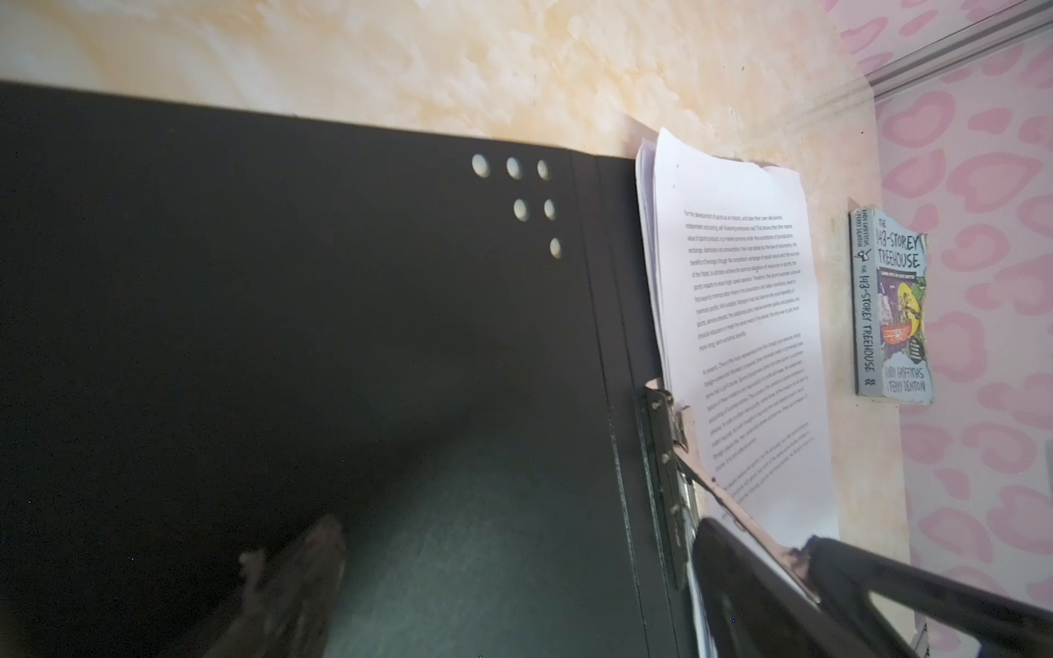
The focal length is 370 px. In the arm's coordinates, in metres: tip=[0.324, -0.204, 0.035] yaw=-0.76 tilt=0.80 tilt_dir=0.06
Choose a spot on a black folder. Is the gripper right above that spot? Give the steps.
Black folder: at (298, 332)
Spot straight below the gripper: (454, 505)
Gap right in the image ≈ -0.046 m
Gap up in the image ≈ 0.050 m
Image right, in the arm's axes = (cos(yaw), sin(yaw)) = (cos(-0.76), sin(-0.76)) = (0.725, -0.689)
Image up, in the arm's axes = (-sin(yaw), cos(yaw)) = (0.689, 0.725)
Move = gap right × image right + gap up × image up = -0.046 × (0.725, -0.689) + 0.050 × (0.689, 0.725) = (0.001, 0.068) m
Goal = tip + move = (0.324, -0.204) + (0.001, 0.068) = (0.325, -0.136) m
Distance to move = √(0.001² + 0.068²) = 0.068 m
Lined up (within 0.02 m)? 0.068 ≥ 0.02, so no
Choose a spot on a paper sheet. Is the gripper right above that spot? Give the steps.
Paper sheet: at (725, 236)
Spot straight below the gripper: (454, 505)
Gap right in the image ≈ 0.189 m
Gap up in the image ≈ 0.118 m
Image right, in the arm's axes = (cos(yaw), sin(yaw)) = (cos(-0.76), sin(-0.76)) = (0.725, -0.689)
Image up, in the arm's axes = (-sin(yaw), cos(yaw)) = (0.689, 0.725)
Move = gap right × image right + gap up × image up = 0.189 × (0.725, -0.689) + 0.118 × (0.689, 0.725) = (0.218, -0.045) m
Goal = tip + move = (0.324, -0.204) + (0.218, -0.045) = (0.542, -0.249) m
Distance to move = √(0.218² + (-0.045)²) = 0.223 m
Lined up (within 0.02 m)? 0.223 ≥ 0.02, so no
